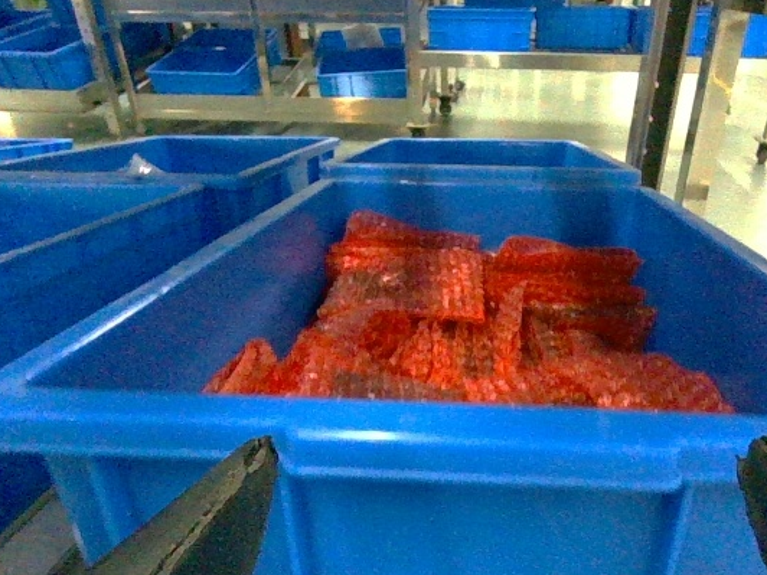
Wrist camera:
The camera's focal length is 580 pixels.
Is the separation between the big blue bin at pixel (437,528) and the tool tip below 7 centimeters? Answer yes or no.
No.
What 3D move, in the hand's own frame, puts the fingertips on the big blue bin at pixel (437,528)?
1.6 centimeters left, 9.2 centimeters down, 6.1 centimeters forward.
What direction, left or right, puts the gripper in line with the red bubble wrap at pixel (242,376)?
Left.
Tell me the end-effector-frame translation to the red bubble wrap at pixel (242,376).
13.3 centimeters left, 12.3 centimeters down, 19.3 centimeters forward.
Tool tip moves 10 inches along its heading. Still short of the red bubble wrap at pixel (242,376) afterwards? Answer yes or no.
No.
